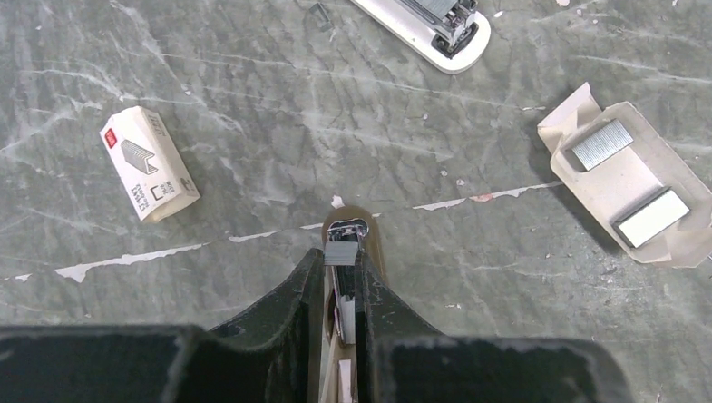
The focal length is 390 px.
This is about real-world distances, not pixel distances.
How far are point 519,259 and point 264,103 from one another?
150 millimetres

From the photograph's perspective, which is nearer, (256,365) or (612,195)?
(256,365)

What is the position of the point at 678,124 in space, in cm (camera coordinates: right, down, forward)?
(14.2, -3.4, 17.0)

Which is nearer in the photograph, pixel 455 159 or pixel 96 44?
pixel 455 159

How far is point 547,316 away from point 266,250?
14.1cm

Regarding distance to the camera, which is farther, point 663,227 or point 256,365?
point 663,227

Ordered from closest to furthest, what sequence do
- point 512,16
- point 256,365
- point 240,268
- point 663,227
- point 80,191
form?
1. point 256,365
2. point 663,227
3. point 512,16
4. point 240,268
5. point 80,191

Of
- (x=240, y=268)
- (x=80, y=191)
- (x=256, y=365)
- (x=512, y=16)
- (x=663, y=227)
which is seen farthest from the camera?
(x=80, y=191)

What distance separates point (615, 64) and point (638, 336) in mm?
122

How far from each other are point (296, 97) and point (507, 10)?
11.1 centimetres

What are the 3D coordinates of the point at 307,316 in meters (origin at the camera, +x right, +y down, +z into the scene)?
(-0.011, 0.025, 0.085)

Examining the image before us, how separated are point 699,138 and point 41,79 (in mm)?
350

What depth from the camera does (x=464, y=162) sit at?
187 millimetres

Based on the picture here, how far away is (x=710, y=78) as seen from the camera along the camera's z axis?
168mm

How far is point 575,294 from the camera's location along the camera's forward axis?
176 mm

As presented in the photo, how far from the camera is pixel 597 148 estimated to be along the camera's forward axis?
168 mm

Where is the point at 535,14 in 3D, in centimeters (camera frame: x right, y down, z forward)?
(8.4, -8.8, 18.3)

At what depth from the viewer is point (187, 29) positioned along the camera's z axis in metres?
0.219

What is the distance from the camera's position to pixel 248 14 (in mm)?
212

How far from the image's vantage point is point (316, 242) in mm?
200

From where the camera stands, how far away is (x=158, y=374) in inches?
1.25

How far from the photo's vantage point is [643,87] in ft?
0.569

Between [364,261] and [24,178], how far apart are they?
236 millimetres
